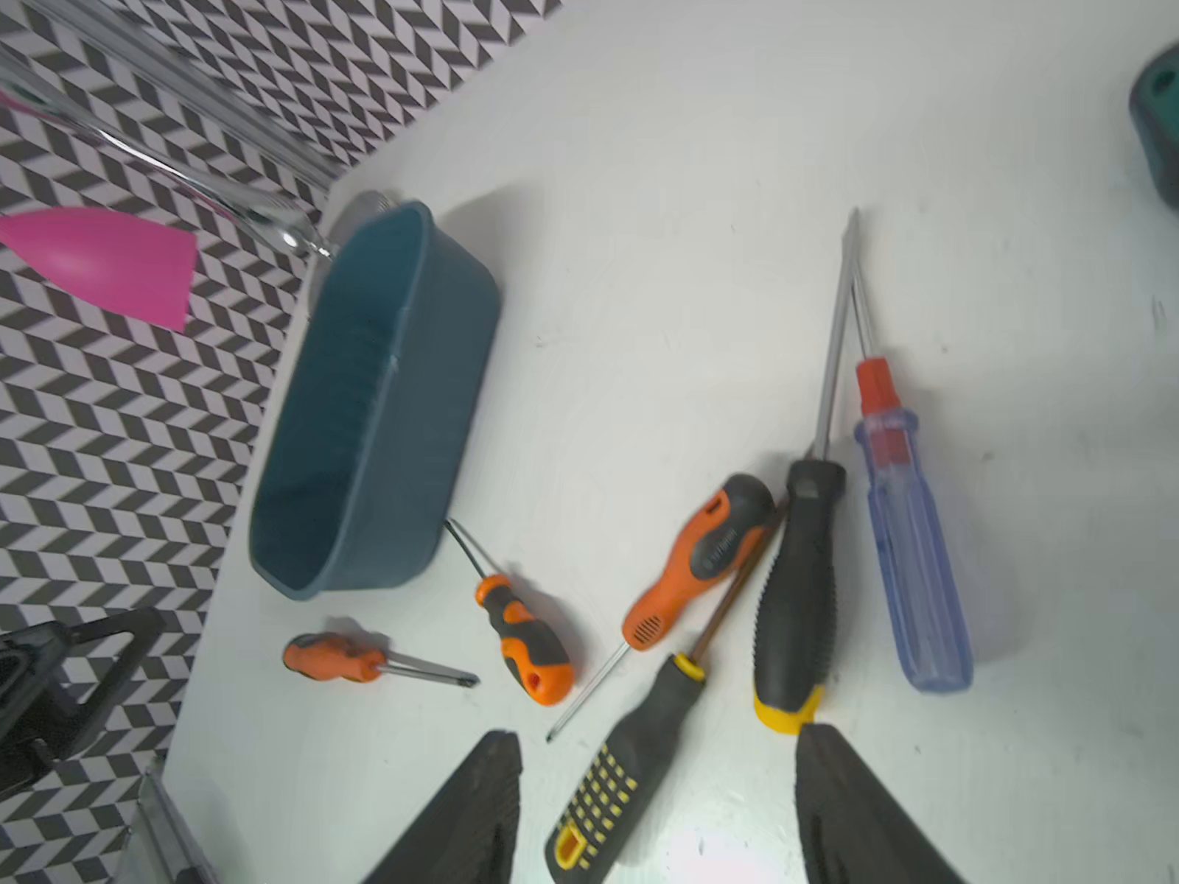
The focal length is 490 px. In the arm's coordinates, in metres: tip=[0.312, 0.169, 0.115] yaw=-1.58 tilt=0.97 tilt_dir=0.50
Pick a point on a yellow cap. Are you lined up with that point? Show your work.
Yellow cap: pixel (783, 720)
Where the gripper would land, going straight down: (784, 710)
Gap right in the picture ≈ -0.002 m
Gap up in the picture ≈ -0.003 m
Picture right, in the arm's axes = (cos(yaw), sin(yaw)) = (cos(-1.58), sin(-1.58)) = (-0.009, -1.000)
Picture up, in the arm's axes = (-sin(yaw), cos(yaw)) = (1.000, -0.009)
Move = gap right · picture right + gap up · picture up = -0.002 · (-0.009, -1.000) + (-0.003) · (1.000, -0.009) = (-0.003, 0.002) m
Target = tip + move = (0.312, 0.169) + (-0.003, 0.002) = (0.309, 0.171) m
Distance to move = √((-0.003)² + 0.002²) = 0.004 m
Lined up (within 0.02 m)? 0.004 < 0.02, so yes
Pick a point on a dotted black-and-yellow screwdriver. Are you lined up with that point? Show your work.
Dotted black-and-yellow screwdriver: pixel (601, 796)
Where the gripper would land, going straight down: (784, 710)
Gap right in the picture ≈ -0.075 m
Gap up in the picture ≈ -0.034 m
Picture right, in the arm's axes = (cos(yaw), sin(yaw)) = (cos(-1.58), sin(-1.58)) = (-0.009, -1.000)
Picture up, in the arm's axes = (-sin(yaw), cos(yaw)) = (1.000, -0.009)
Move = gap right · picture right + gap up · picture up = -0.075 · (-0.009, -1.000) + (-0.034) · (1.000, -0.009) = (-0.033, 0.075) m
Target = tip + move = (0.312, 0.169) + (-0.033, 0.075) = (0.279, 0.244) m
Distance to move = √((-0.033)² + 0.075²) = 0.082 m
Lined up (within 0.02 m)? 0.082 ≥ 0.02, so no
